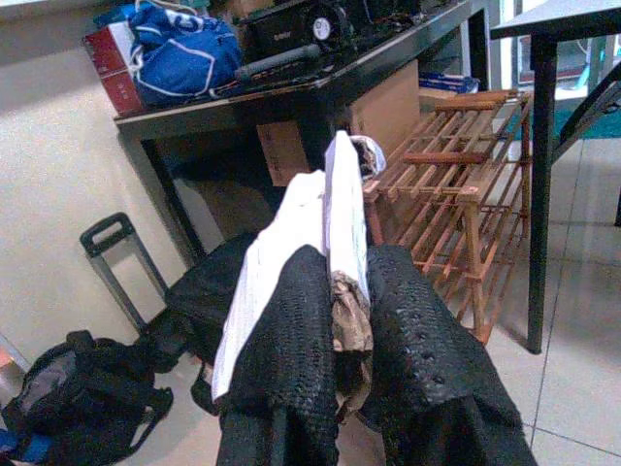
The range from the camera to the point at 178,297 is 1092 millimeters.
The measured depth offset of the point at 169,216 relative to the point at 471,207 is 609 millimeters.
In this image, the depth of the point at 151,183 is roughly 1280 millimeters.
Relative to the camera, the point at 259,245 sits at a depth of 141 millimeters.
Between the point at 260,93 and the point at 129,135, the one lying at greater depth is the point at 129,135.
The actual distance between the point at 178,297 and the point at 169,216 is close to 355 millimeters.
